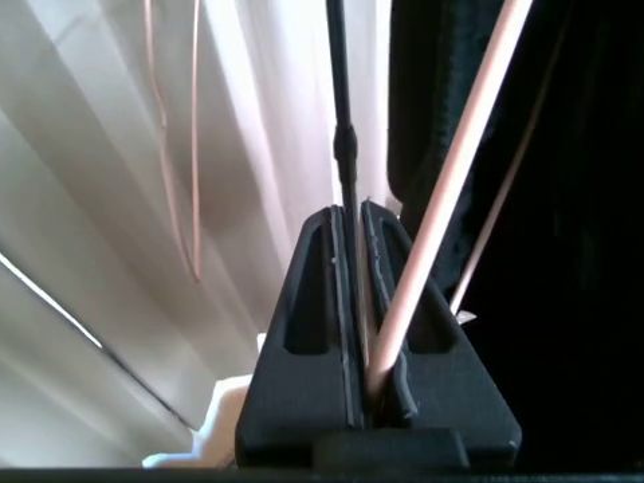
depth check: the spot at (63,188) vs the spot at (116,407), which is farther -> The spot at (116,407).
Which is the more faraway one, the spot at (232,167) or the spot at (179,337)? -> The spot at (179,337).
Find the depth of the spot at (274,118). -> ~89.5 centimeters.
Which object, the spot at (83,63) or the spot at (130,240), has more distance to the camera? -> The spot at (130,240).
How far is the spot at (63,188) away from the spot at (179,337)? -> ~47.0 centimeters.
